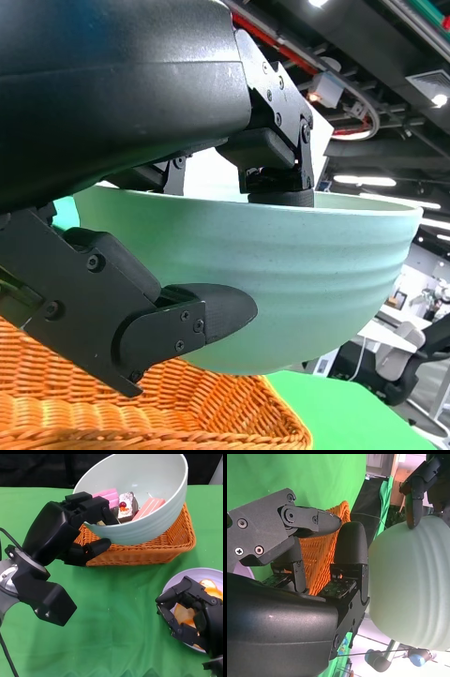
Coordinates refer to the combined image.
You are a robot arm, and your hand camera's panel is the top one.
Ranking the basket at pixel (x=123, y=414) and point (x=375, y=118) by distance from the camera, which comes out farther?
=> point (x=375, y=118)
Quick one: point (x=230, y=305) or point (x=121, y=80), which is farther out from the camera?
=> point (x=230, y=305)
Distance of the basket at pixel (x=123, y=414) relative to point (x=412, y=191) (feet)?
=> 21.5 feet
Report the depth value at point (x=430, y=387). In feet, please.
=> 10.5 feet
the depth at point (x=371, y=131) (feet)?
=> 17.8 feet
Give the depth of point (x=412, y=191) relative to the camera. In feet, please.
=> 19.6 feet
